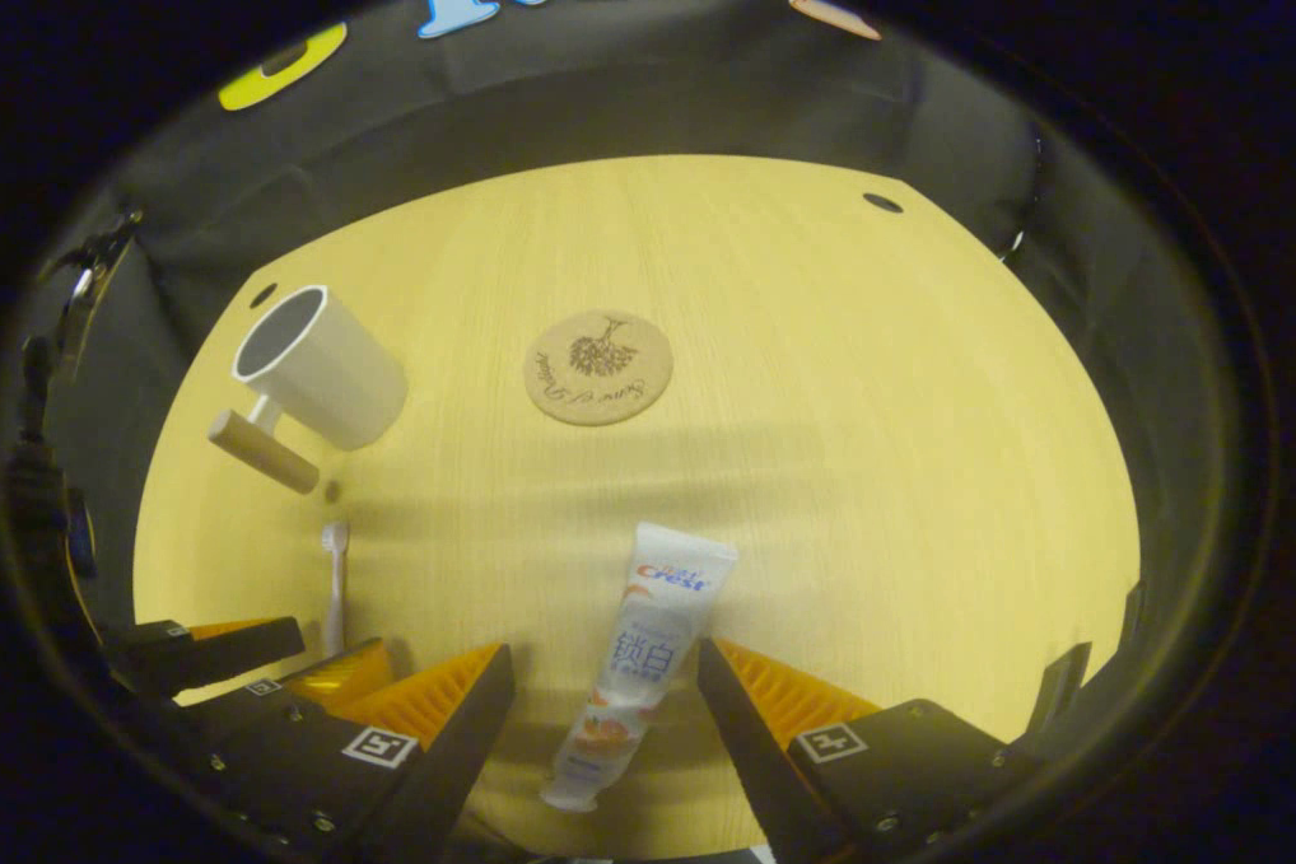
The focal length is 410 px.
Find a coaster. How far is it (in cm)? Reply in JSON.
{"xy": [598, 367], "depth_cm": 24.2}
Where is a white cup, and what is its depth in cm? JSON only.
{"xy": [321, 373], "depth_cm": 17.1}
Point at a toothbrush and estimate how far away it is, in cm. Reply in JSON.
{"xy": [332, 538], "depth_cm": 21.4}
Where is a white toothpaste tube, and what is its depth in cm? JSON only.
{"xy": [684, 564], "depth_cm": 18.3}
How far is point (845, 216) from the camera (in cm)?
30.3
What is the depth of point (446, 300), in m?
0.31
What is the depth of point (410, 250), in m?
0.37
